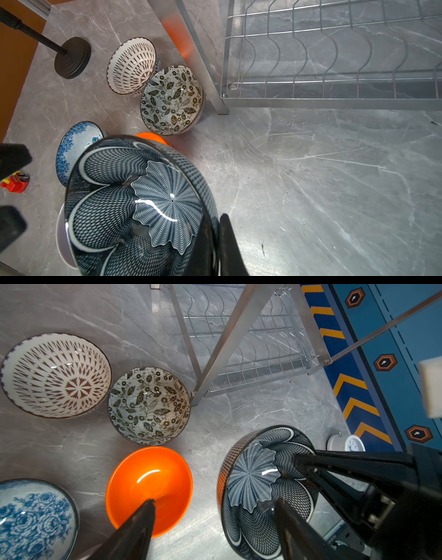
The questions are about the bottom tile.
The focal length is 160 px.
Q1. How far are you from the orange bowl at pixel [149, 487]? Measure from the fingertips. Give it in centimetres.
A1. approx. 19.2 centimeters

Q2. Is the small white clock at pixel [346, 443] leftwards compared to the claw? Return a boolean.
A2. false

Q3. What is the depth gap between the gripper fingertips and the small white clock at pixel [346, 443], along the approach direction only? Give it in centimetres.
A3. approx. 26.1 centimeters

